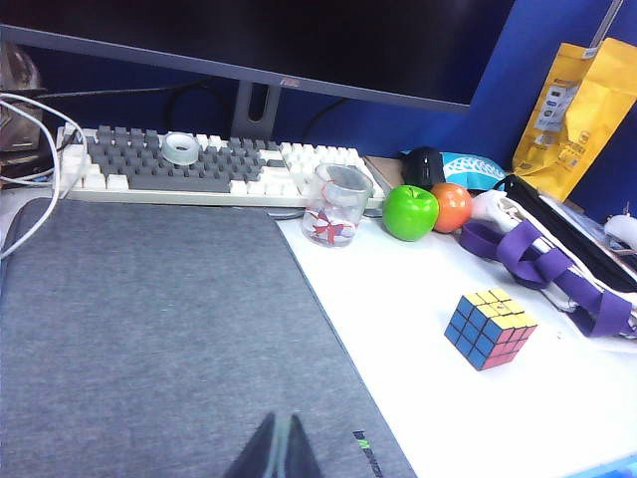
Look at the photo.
Operator: Turn the image a quarter turn anticlockwise: which of the cube at 490,328 or the green apple is then nearer the left-hand edge?
Robot: The green apple
Operator: Measuring in pixels up from the bottom edge of the photo, is the green apple at a lesser height than the cube at 490,328?
Robot: No
